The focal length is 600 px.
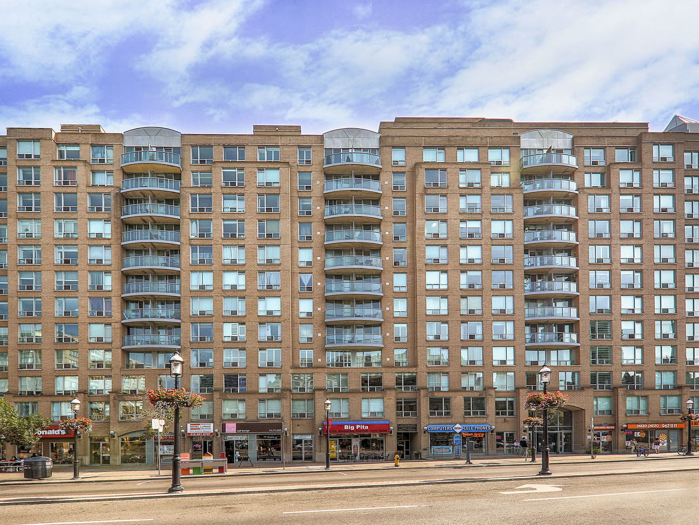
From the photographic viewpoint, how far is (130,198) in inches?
2203

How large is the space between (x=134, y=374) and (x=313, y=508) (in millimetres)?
38493

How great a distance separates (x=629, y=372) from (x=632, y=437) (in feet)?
19.6

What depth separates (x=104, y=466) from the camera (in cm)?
5006

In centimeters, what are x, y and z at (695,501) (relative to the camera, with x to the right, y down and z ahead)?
(968, 668, 1679)

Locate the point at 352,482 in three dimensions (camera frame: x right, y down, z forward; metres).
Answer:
(0.16, 10.31, 27.88)

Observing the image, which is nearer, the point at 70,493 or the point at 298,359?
the point at 70,493

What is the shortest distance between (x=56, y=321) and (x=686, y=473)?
162 feet

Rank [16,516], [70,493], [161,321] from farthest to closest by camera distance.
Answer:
[161,321] → [70,493] → [16,516]

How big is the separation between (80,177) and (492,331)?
1604 inches

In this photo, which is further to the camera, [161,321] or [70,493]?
[161,321]

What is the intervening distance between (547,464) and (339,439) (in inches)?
1049

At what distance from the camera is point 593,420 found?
56141 millimetres

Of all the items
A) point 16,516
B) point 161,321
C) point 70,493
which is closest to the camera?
point 16,516

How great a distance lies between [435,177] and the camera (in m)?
57.2

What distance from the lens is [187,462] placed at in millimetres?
37098

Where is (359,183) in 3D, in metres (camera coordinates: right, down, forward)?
(0.92, -7.47, 56.33)

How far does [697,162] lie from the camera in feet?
195

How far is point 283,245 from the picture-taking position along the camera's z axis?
55193 millimetres

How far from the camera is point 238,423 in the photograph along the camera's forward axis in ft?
172

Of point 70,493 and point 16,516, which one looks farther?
point 70,493

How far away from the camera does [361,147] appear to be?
57712 mm

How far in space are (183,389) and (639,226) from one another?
47.7 meters
